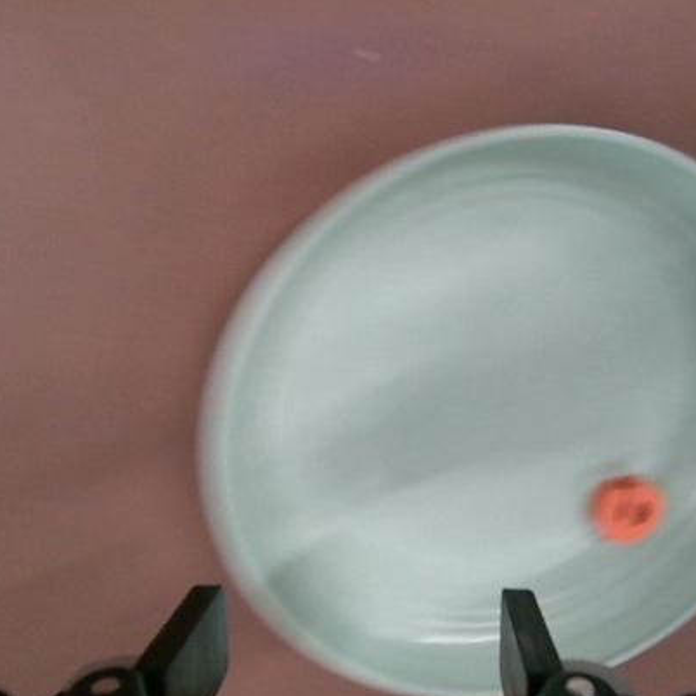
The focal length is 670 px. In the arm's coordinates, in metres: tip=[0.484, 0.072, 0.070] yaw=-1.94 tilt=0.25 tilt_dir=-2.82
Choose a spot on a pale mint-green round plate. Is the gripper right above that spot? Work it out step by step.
Pale mint-green round plate: pixel (373, 390)
Going straight down, the gripper lands at: (345, 491)
Error right in the picture ≈ 0.010 m
Error up in the picture ≈ 0.035 m
Picture right, in the arm's axes = (cos(yaw), sin(yaw)) = (cos(-1.94), sin(-1.94)) = (-0.361, -0.933)
Picture up, in the arm's axes = (-sin(yaw), cos(yaw)) = (0.933, -0.361)
Move = error right × picture right + error up × picture up = 0.010 × (-0.361, -0.933) + 0.035 × (0.933, -0.361) = (0.029, -0.022) m
Target = tip + move = (0.484, 0.072) + (0.029, -0.022) = (0.513, 0.050) m
Distance to move = √(0.029² + (-0.022)²) = 0.036 m
Lined up (within 0.02 m)? 0.036 ≥ 0.02, so no
